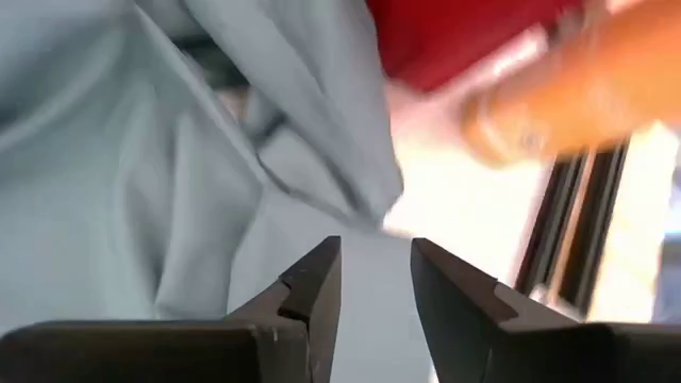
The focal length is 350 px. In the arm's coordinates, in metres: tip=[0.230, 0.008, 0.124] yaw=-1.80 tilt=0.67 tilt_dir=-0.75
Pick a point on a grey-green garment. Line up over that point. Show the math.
Grey-green garment: at (166, 203)
Where the gripper would land: (282, 259)
Gap right in the picture ~ -0.074 m
Gap up in the picture ~ 0.033 m
Picture right, in the arm's axes = (cos(yaw), sin(yaw)) = (cos(-1.80), sin(-1.80)) = (-0.227, -0.974)
Picture up, in the arm's axes = (-sin(yaw), cos(yaw)) = (0.974, -0.227)
Move = gap right * picture right + gap up * picture up = -0.074 * (-0.227, -0.974) + 0.033 * (0.974, -0.227) = (0.049, 0.065) m
Goal = tip + move = (0.230, 0.008) + (0.049, 0.065) = (0.279, 0.073) m
Length of the move = sqrt(0.049**2 + 0.065**2) = 0.081 m
Lined up already (within 0.02 m)? 0.081 >= 0.02, so no
